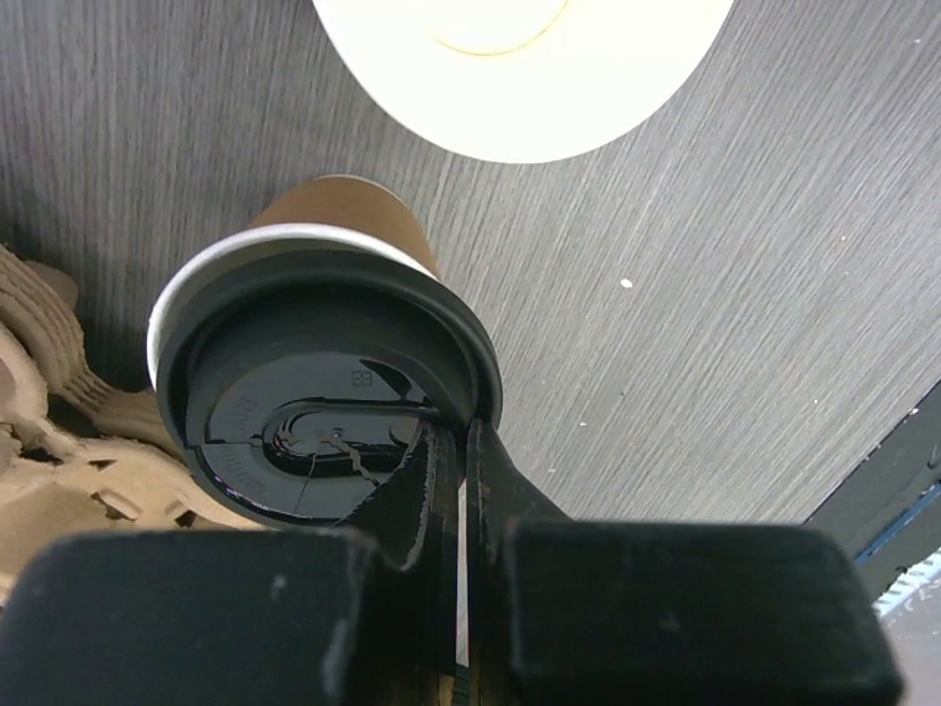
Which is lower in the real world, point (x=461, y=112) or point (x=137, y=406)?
point (x=137, y=406)
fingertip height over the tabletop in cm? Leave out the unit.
11.0
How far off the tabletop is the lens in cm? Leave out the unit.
22.4
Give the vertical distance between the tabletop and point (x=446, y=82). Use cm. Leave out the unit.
8.8
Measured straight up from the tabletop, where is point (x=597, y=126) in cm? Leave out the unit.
9.1
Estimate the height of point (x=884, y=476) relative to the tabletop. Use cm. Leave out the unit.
0.0
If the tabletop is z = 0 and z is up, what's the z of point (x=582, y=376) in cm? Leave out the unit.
0.0
